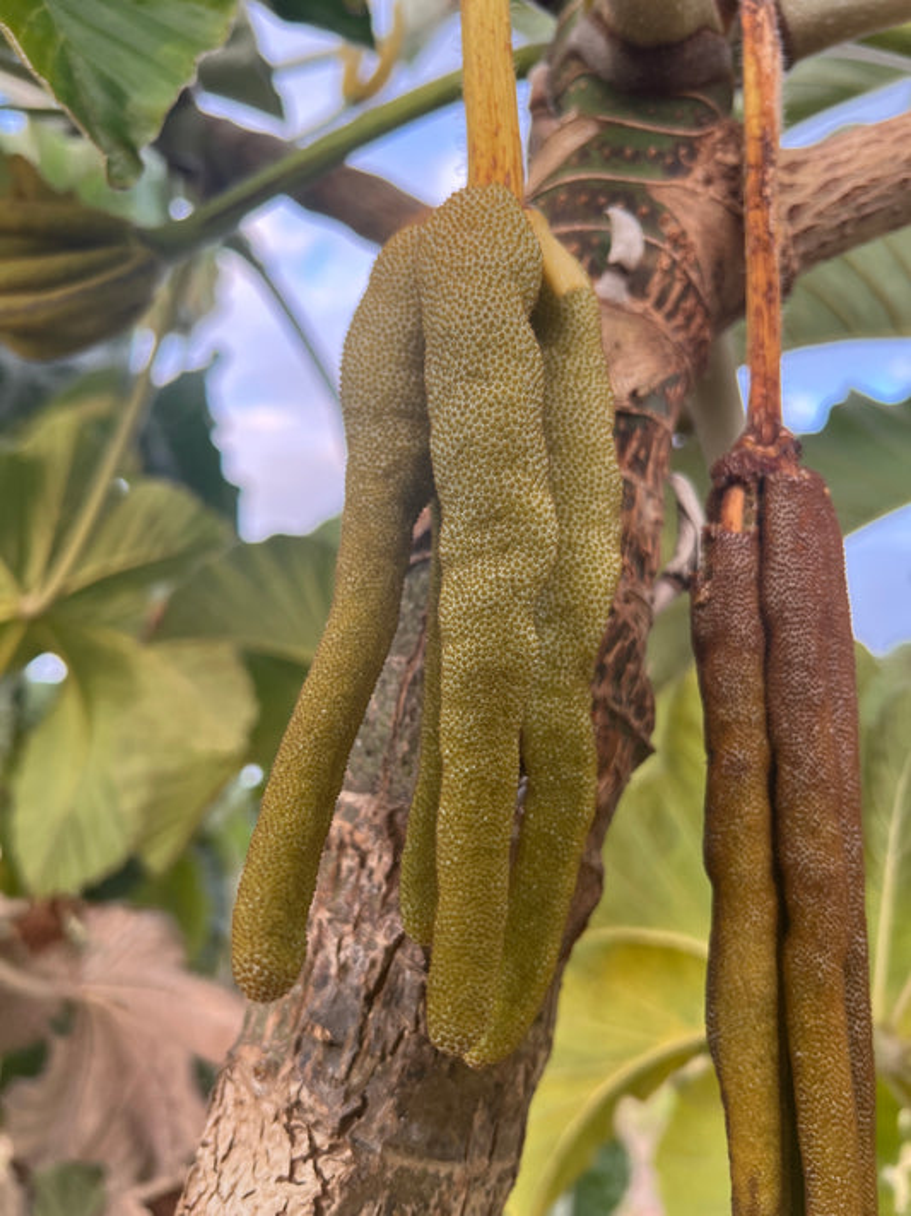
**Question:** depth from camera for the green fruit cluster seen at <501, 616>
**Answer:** 10.5 in

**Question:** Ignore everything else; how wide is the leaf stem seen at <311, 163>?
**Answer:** 0.3 in

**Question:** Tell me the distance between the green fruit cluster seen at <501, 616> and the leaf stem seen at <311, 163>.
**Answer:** 7.1 in

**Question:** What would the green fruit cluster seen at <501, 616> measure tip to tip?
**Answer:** 5.3 in

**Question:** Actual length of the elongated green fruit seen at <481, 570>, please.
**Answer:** 5.2 in

